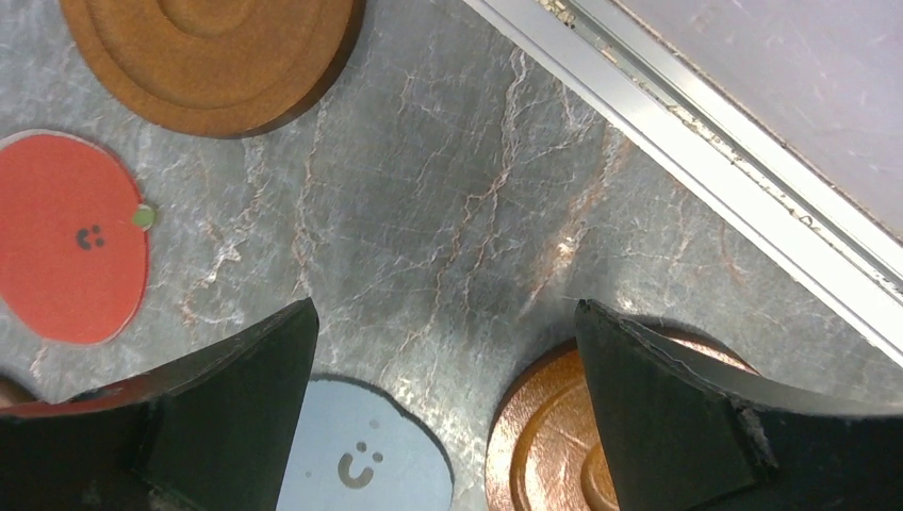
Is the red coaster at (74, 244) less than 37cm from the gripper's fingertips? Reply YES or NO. YES
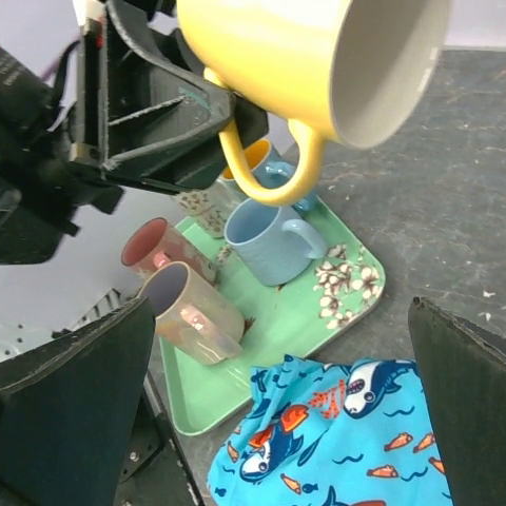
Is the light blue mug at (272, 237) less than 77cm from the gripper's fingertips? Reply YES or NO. YES
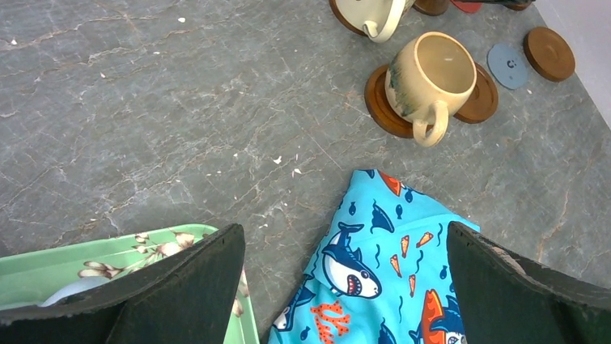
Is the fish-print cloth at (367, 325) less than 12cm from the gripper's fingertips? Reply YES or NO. NO
